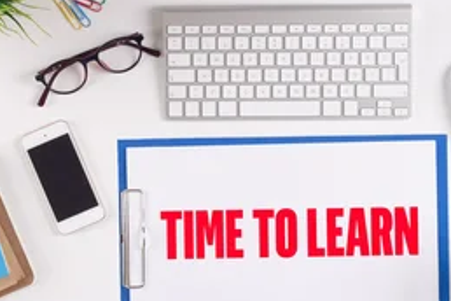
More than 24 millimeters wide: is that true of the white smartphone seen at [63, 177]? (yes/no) Yes
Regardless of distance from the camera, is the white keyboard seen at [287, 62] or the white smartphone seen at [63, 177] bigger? white keyboard
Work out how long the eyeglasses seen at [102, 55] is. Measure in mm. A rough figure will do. 137
